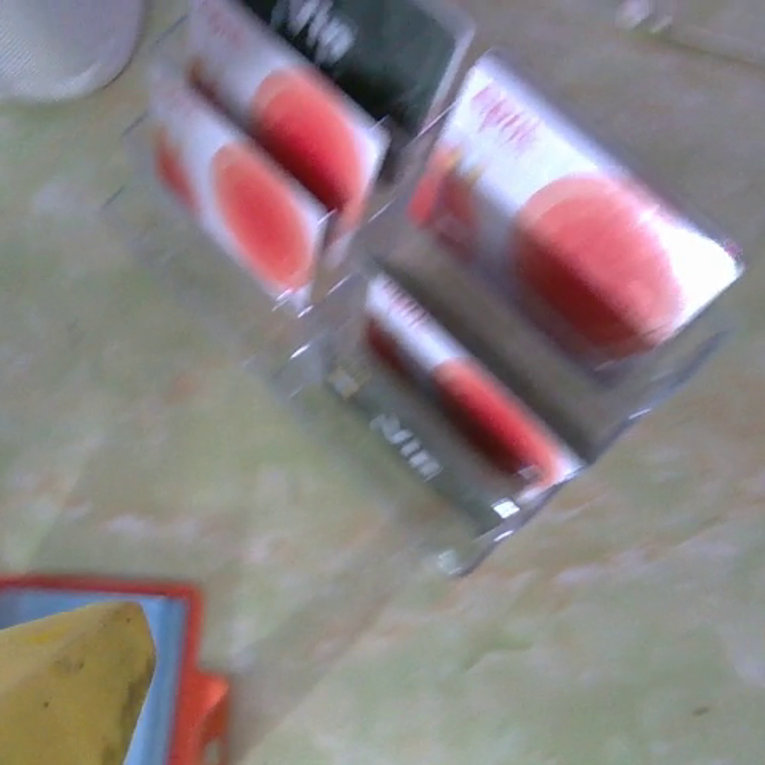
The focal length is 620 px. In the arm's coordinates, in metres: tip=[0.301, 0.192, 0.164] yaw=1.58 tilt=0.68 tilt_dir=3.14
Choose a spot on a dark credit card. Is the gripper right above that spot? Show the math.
Dark credit card: at (391, 54)
Where the gripper would land: (457, 574)
Gap right in the picture ≈ -0.015 m
Gap up in the picture ≈ 0.150 m
Picture right, in the arm's axes = (cos(yaw), sin(yaw)) = (cos(1.58), sin(1.58)) = (-0.009, 1.000)
Picture up, in the arm's axes = (-sin(yaw), cos(yaw)) = (-1.000, -0.009)
Move = gap right × picture right + gap up × picture up = -0.015 × (-0.009, 1.000) + 0.150 × (-1.000, -0.009) = (-0.150, -0.016) m
New position = tip + move = (0.301, 0.192) + (-0.150, -0.016) = (0.151, 0.176) m
Length of the move = √((-0.150)² + (-0.016)²) = 0.151 m
Lined up (within 0.02 m)? 0.151 ≥ 0.02, so no
